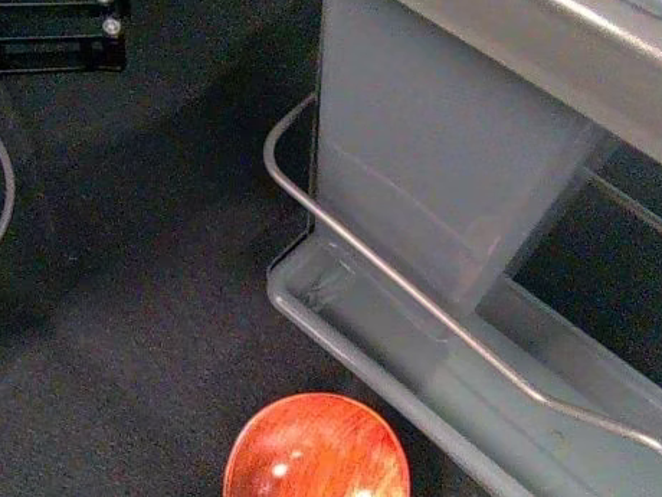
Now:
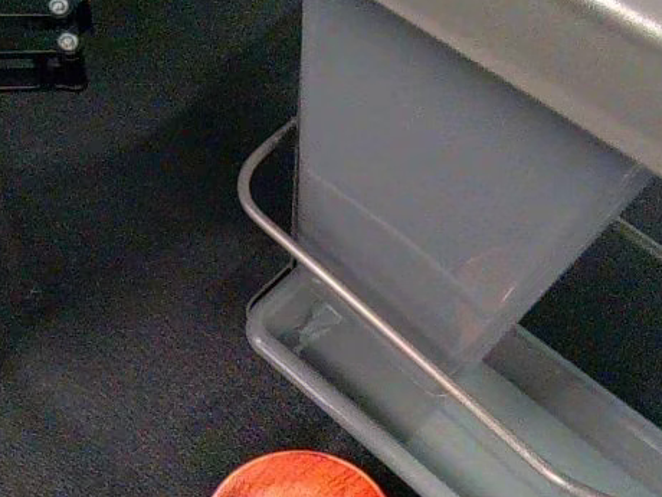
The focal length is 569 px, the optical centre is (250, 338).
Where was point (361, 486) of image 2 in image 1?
[373, 424]
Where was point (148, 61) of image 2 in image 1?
[173, 44]
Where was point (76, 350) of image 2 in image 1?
[112, 310]
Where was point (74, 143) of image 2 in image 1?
[105, 121]
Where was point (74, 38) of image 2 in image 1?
[116, 23]
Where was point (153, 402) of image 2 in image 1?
[183, 356]
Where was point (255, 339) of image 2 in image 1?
[276, 297]
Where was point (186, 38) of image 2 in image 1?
[207, 22]
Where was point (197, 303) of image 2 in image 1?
[222, 267]
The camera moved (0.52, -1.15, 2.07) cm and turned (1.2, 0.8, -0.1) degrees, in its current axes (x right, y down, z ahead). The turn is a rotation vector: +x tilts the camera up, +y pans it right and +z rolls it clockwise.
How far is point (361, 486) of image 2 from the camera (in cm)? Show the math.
Match in image 1: (373, 424)
Lens distortion: small
Without the rotation = (373, 424) rotated by (-1.2, -0.8, 0.1) degrees = (365, 436)
Parallax in y = 436 − 486 = -50 px
Pixels from centre = 436 − 338 = 98 px
Depth = (focal length × move down − pixels from centre × move ahead) / parallax = (569 × (-1.15) − 98 × 2.07) / (-50) = (-654.35 − 202.86) / (-50) = -857.21 / (-50) = 17.1 cm
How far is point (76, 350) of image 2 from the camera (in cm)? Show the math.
Match in image 1: (112, 310)
Lens distortion: small
Without the rotation = (112, 310) rotated by (-1.2, -0.8, 0.1) degrees = (104, 322)
Parallax in x = 104 − 76 = 28 px
Pixels from centre = 104 − 250 = -146 px
Depth = (focal length × move right − pixels from centre × move ahead) / parallax = (569 × 0.52 − (-146) × 2.07) / 28 = (295.88 − (-302.22)) / 28 = 598.1 / 28 = 21.4 cm
